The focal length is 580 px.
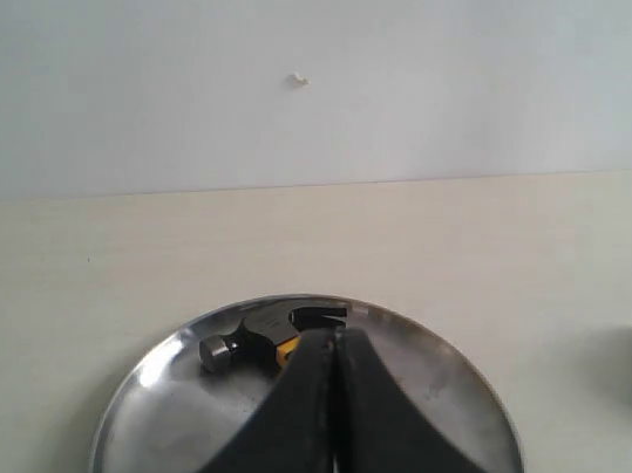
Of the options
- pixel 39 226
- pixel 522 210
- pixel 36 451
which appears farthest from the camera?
pixel 522 210

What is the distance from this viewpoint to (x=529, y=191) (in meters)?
0.697

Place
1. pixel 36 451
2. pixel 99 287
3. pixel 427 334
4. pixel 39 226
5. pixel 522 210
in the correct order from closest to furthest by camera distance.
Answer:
pixel 36 451
pixel 427 334
pixel 99 287
pixel 39 226
pixel 522 210

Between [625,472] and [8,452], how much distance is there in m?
0.384

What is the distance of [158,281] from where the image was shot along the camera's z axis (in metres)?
0.503

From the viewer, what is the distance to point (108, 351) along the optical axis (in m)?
0.432

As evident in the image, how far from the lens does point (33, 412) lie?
38.4cm

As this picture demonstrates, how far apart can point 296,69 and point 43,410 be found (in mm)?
374

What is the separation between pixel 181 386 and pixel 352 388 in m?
0.335

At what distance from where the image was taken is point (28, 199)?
59.5 cm

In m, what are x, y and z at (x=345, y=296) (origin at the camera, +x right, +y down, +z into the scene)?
(0.026, 0.053, 0.503)

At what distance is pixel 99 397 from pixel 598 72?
2.039ft

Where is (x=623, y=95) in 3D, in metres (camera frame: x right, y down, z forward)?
(0.373, -0.172, 0.694)

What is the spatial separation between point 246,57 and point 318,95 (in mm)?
85

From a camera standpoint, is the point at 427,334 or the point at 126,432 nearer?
the point at 126,432

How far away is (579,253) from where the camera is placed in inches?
23.17

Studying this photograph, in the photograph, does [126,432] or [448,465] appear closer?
[448,465]

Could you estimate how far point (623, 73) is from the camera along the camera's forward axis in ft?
2.212

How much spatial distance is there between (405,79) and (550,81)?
180 mm

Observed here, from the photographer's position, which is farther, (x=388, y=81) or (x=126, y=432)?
(x=388, y=81)

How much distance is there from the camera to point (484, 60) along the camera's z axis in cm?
62.1

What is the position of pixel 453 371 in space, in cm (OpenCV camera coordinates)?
(10.0, 9.8, 42.1)

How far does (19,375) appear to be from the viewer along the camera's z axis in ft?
1.342
